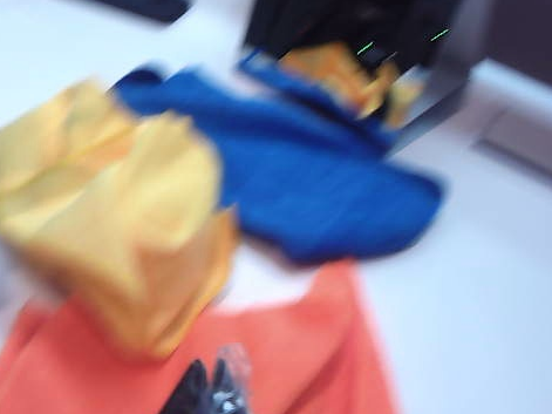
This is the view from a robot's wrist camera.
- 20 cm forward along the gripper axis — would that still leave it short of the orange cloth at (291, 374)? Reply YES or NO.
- NO
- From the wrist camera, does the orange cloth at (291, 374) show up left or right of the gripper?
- Right
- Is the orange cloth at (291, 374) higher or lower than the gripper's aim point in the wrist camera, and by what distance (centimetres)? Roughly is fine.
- 16 cm down
